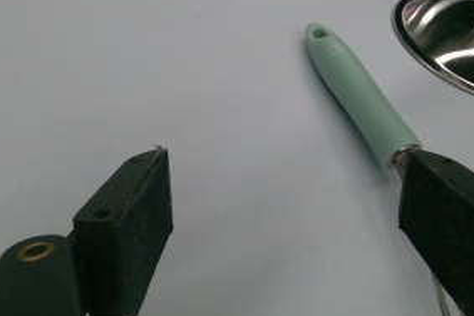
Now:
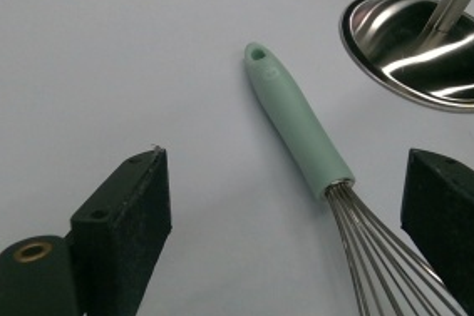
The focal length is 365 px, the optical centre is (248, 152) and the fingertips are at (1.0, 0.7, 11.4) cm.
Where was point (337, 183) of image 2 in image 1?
[404, 149]
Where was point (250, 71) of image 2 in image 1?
[311, 48]
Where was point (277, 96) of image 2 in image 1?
[341, 69]
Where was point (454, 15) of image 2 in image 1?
out of view
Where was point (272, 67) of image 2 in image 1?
[335, 44]
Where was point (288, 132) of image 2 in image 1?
[353, 103]
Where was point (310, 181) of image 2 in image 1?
[374, 147]
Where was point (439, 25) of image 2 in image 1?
out of view
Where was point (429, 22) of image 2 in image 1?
out of view
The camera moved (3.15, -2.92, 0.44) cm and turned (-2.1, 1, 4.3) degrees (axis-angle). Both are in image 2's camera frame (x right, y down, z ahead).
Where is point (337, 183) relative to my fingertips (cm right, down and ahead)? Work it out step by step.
Same point in image 1: (404, 149)
Lens distortion: small
Corrected for the turn = (404, 149) rotated by (2.1, -1, -4.3) degrees = (396, 124)
Parallax in x = 396 - 337 = 59 px
Pixels from centre = 396 - 248 = 148 px
Depth = (focal length * move right - pixels from centre * move ahead) / parallax = (365 * 3.15 - 148 * 0.44) / 59 = (1149.75 - 65.12) / 59 = 1084.63 / 59 = 18.4 cm
Right of the camera = (x - centre x) * depth / focal length = (337 - 248) * 18.4 / 365 = 4.5 cm
Down from the camera = (y - centre y) * depth / focal length = (183 - 152) * 18.4 / 365 = 1.6 cm
From the fingertips = (right, down, depth) - fingertips = (4.5, 1.6, 18.4) - (1.0, 0.7, 11.4) = (3.5, 0.9, 7.0) cm
Between the fingers? no
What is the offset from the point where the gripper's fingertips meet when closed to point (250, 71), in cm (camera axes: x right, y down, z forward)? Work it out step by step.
Same point in image 1: (311, 48)
Lens distortion: small
Corrected for the turn = (311, 48) rotated by (2.1, -1, -4.3) degrees = (297, 29)
Parallax in x = 297 - 250 = 47 px
Pixels from centre = 297 - 248 = 49 px
Depth = (focal length * move right - pixels from centre * move ahead) / parallax = (365 * 3.15 - 49 * 0.44) / 47 = (1149.75 - 21.56) / 47 = 1128.19 / 47 = 24.0 cm
Right of the camera = (x - centre x) * depth / focal length = (250 - 248) * 24.0 / 365 = 0.1 cm
Down from the camera = (y - centre y) * depth / focal length = (71 - 152) * 24.0 / 365 = -5.3 cm
From the fingertips = (right, down, depth) - fingertips = (0.1, -5.3, 24.0) - (1.0, 0.7, 11.4) = (-0.9, -6.0, 12.6) cm
Between the fingers? no
